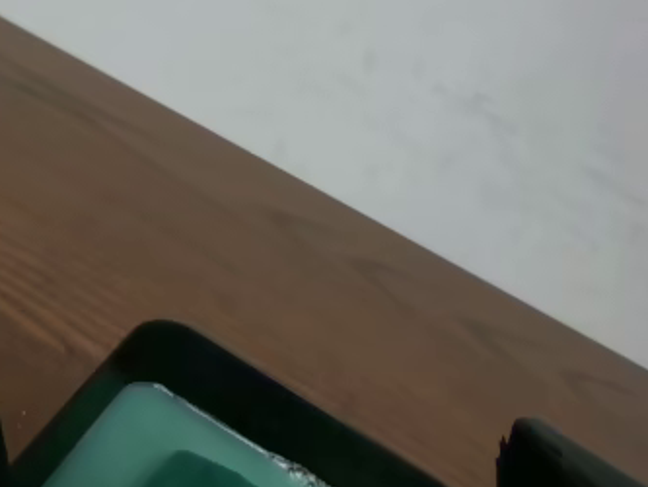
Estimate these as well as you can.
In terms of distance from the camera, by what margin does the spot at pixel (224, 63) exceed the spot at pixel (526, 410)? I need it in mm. 92 millimeters
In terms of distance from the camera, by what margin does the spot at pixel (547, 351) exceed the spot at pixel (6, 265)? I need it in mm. 252 millimeters
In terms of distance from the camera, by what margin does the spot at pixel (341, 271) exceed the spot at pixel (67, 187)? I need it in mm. 97 millimeters
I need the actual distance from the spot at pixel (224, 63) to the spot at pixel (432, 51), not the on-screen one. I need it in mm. 190 millimeters
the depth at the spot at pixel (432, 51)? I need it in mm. 562 millimeters
